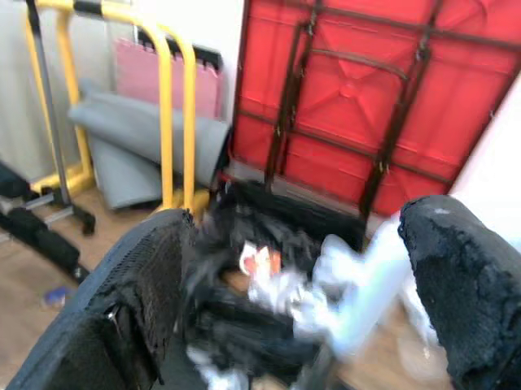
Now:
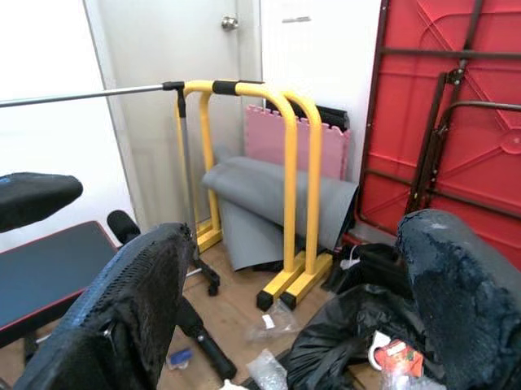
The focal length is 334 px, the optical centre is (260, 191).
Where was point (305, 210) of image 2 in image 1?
[182, 147]
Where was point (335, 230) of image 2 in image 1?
[211, 167]
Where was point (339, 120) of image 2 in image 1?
[213, 61]
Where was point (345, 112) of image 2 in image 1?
[219, 55]
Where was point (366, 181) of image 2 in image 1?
[238, 121]
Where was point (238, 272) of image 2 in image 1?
[115, 211]
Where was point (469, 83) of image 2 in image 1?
[318, 33]
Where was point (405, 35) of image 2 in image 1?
out of view
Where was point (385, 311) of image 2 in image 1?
[253, 228]
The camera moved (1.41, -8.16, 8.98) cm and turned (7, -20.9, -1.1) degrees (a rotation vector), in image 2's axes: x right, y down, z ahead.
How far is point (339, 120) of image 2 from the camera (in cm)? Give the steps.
Same point in image 1: (213, 61)
Lens distortion: small
Corrected for the turn = (213, 61) rotated by (-7, 20.9, 1.1) degrees = (338, 105)
Disparity in y = 105 − 120 = -15 px
Pixels from centre = 105 − 191 = -86 px
Depth = (focal length × move down − pixels from centre × move ahead) / disparity = (334 × (-8.16) − (-86) × 8.98) / (-15) = (-2725.44 − (-772.28)) / (-15) = -1953.16 / (-15) = 130.2 cm
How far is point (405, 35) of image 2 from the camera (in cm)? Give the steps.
Same point in image 1: out of view, so can't triangulate
Estimated depth ≈ 99.0 cm
